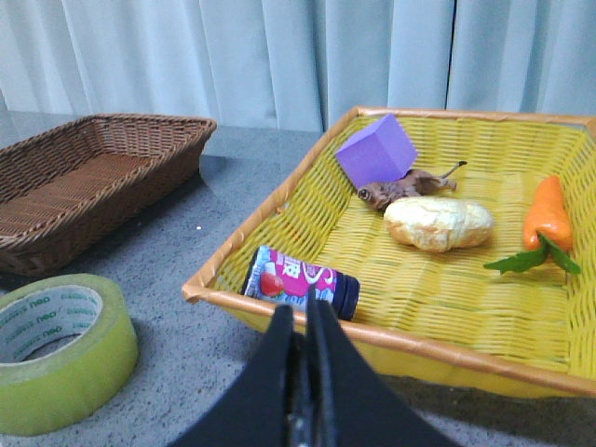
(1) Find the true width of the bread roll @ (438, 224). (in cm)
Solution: It measures about 4.9 cm.
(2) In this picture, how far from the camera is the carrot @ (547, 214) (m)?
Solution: It's 0.407 m away.
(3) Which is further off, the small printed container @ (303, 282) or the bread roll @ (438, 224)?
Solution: Looks like the bread roll.
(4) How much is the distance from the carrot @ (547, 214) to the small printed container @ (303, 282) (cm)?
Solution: Straight line: 23.6 cm.
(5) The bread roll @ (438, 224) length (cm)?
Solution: Roughly 9.4 cm.
